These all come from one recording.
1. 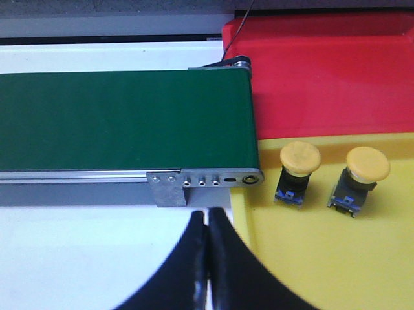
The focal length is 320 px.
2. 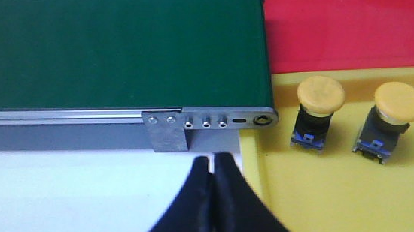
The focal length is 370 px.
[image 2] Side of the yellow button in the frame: right.
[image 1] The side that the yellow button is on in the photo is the right.
